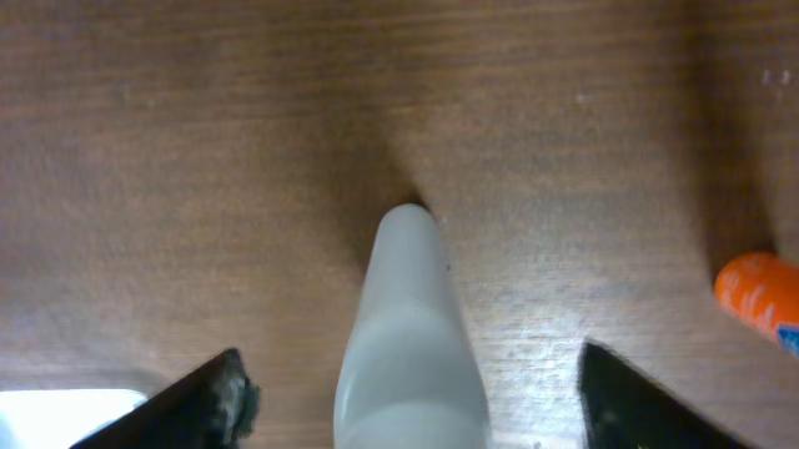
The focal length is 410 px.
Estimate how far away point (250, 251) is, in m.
0.172
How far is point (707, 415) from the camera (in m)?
0.188
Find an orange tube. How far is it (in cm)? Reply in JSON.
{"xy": [758, 280], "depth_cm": 15.3}
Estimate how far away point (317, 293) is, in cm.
17.7
